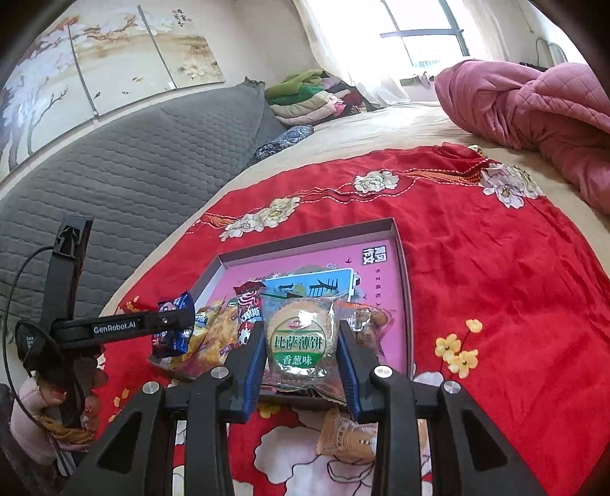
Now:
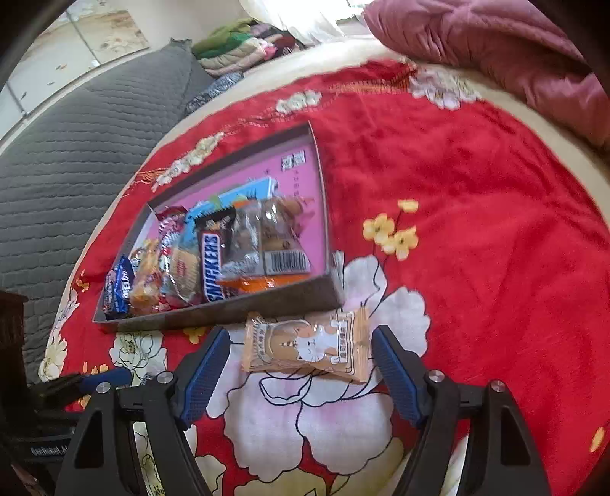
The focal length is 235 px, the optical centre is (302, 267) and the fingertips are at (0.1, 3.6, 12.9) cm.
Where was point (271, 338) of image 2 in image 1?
[351, 435]
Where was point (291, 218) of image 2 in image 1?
[377, 328]
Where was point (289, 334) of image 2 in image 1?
[367, 434]
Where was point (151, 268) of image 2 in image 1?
[228, 337]
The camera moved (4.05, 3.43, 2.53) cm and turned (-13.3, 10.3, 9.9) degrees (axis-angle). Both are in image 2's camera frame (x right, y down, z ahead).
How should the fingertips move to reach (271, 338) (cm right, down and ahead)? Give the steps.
Same point in image 1: (351, 435)
Lens distortion: too large to triangulate
Depth ~ 12.6 cm
Right of the camera ~ -1.7 cm
Down from the camera ~ 4.0 cm
From the fingertips = (right, down, depth) - fingertips = (-1.7, 4.0, 12.6) - (0.1, 3.6, 12.9) = (-1.8, 0.4, -0.3) cm
Would closing now pinch that exact spot? yes
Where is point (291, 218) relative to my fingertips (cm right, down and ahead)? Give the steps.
Same point in image 1: (377, 328)
Lens distortion: too large to triangulate
Depth ~ 16.7 cm
Right of the camera = (x - centre x) * depth / focal length = (291 - 302) * 16.7 / 235 = -0.8 cm
Down from the camera = (y - centre y) * depth / focal length = (218 - 267) * 16.7 / 235 = -3.5 cm
From the fingertips = (right, down, depth) - fingertips = (-0.8, -3.5, 16.7) - (0.1, 3.6, 12.9) = (-0.9, -7.1, 3.8) cm
Would closing now pinch that exact spot? no
